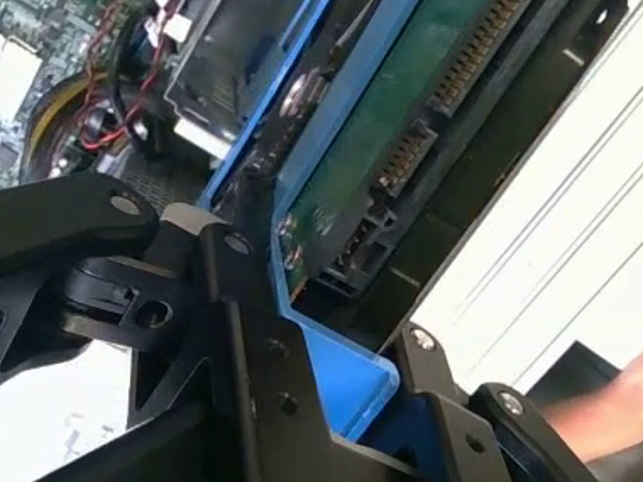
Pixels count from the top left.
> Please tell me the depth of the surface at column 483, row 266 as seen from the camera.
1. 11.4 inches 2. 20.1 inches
2
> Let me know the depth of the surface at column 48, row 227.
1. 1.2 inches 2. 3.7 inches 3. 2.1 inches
2
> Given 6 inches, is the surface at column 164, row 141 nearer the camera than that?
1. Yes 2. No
2
